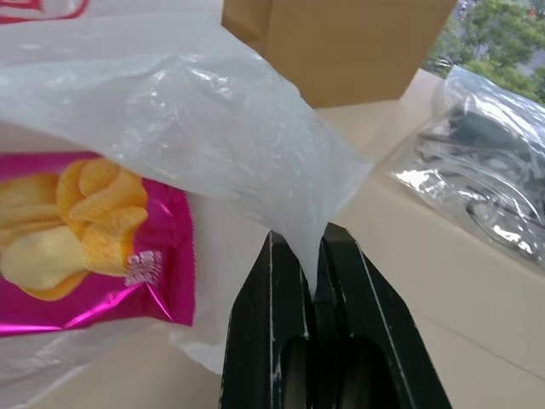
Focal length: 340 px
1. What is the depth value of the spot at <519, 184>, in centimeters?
It's 25.8 centimeters away.
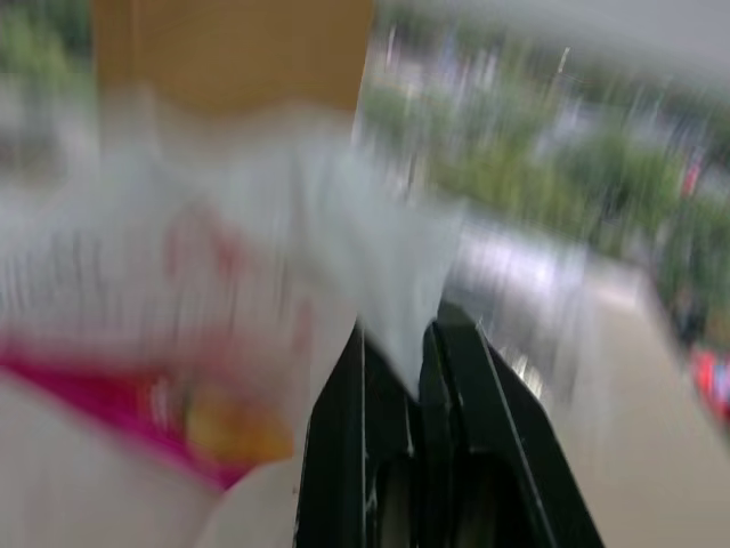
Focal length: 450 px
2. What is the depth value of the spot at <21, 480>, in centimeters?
It's 15.6 centimeters away.
